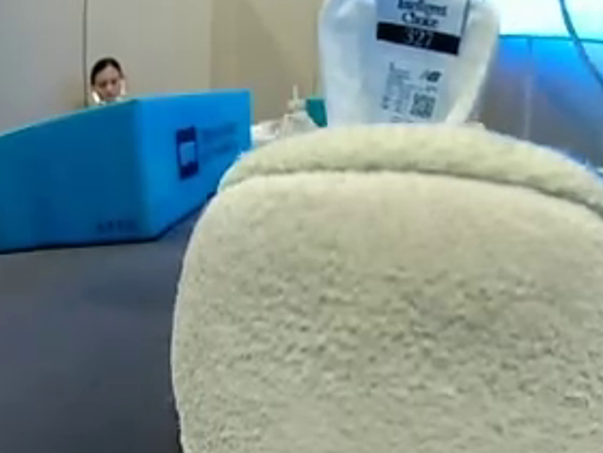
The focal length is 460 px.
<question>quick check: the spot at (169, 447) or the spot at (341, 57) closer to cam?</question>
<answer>the spot at (341, 57)</answer>
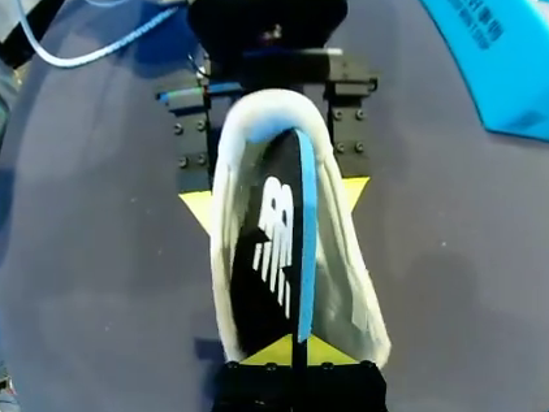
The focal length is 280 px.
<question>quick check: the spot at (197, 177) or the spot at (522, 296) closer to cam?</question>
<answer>the spot at (197, 177)</answer>
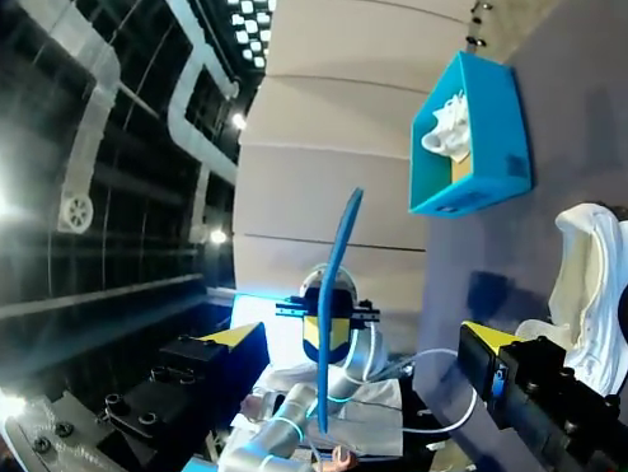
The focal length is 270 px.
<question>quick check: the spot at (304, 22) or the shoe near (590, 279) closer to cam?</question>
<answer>the shoe near (590, 279)</answer>
